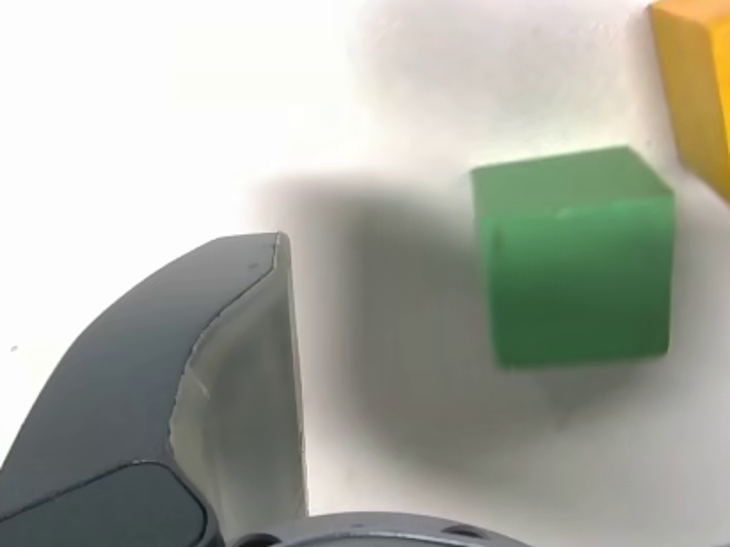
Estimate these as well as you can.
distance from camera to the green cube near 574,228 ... 0.148 m
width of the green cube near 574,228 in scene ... 0.039 m
